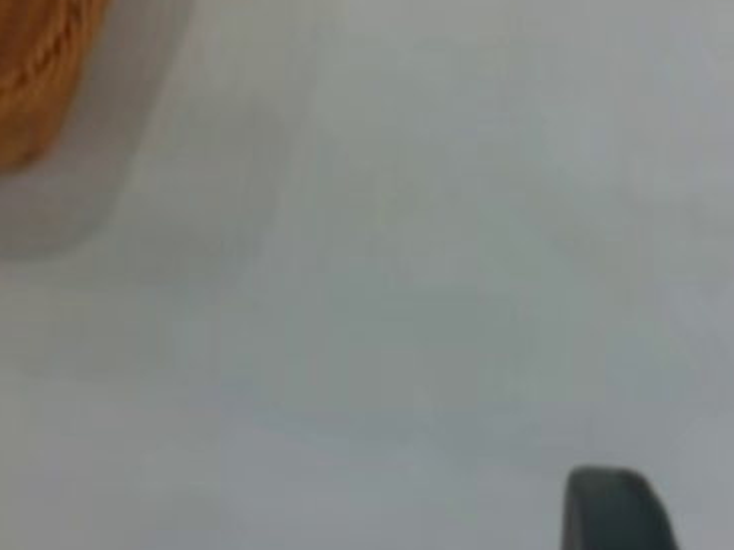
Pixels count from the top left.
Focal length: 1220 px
the spot at 117,5 compared to the spot at 221,508, nearer: The spot at 221,508.
the spot at 536,504 distance from lens: 44.2 cm.
range to the spot at 430,17: 54.0 cm.
3D distance between the spot at 430,17 and the spot at 121,452: 23.6 cm.
distance camera to the spot at 121,452: 43.7 cm.
the spot at 257,284 distance from viewpoint: 47.2 cm.
